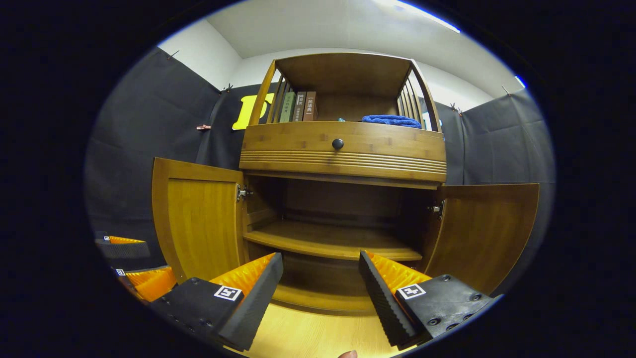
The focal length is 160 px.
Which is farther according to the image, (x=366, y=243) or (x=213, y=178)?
(x=366, y=243)

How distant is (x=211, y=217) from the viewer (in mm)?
296

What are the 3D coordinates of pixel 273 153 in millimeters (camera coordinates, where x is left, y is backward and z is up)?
(119, -392, 86)

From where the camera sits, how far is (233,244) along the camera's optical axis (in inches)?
14.66

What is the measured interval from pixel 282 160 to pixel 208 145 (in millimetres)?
847

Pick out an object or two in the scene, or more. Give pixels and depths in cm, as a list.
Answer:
- wooden shoe cabinet [343, 149]: 35.7 cm

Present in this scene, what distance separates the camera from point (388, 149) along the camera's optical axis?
1.102 ft

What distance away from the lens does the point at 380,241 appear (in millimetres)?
467

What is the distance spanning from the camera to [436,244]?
0.902 feet

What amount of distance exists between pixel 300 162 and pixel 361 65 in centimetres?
51.6

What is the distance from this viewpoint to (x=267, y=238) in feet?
1.405

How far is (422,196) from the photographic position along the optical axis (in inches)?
16.53

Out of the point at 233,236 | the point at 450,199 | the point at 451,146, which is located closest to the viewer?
the point at 450,199

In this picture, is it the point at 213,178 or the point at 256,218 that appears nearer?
the point at 213,178

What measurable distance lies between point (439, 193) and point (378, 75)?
1.880 feet

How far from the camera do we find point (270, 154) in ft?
1.290

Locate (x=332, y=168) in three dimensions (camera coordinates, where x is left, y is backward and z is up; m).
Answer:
(-0.031, -0.358, 0.036)
